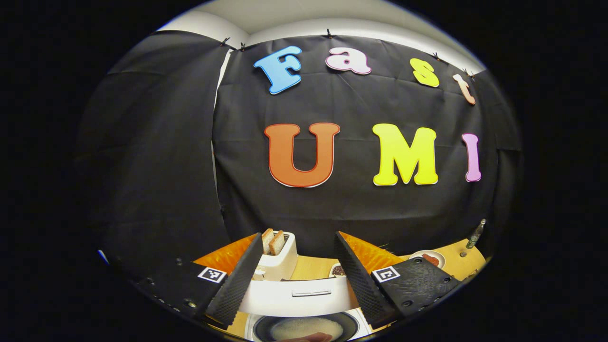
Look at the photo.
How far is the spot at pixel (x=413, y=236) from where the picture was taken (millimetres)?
546 millimetres
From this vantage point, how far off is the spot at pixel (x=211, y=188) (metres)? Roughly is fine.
0.59 metres
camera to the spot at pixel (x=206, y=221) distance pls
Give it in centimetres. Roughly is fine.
56 centimetres
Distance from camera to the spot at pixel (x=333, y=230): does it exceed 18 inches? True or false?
True
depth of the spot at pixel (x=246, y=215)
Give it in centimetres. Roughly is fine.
66 centimetres
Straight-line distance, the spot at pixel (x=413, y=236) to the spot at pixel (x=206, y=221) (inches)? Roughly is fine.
40 inches
